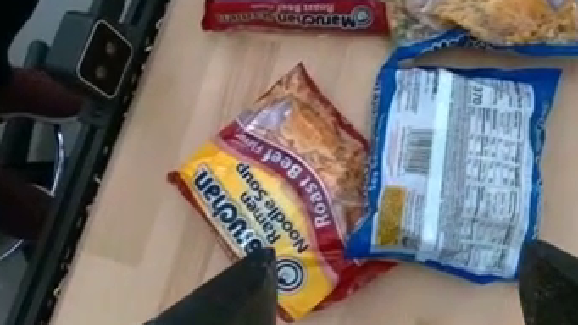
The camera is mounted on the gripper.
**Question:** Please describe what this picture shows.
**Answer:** The picture shows several packets of instant ramen noodles, including Maruchan Roast Beef Flavor, lying on a light wooden surface with dark gripper fingers at the lower edge.

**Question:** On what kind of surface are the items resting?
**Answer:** They are resting on a light-coloured wooden surface.

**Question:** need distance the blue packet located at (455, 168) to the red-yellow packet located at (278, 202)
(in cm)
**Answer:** 10.5 cm

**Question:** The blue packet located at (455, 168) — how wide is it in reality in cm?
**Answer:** 9.9 cm

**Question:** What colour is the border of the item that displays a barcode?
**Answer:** Blue

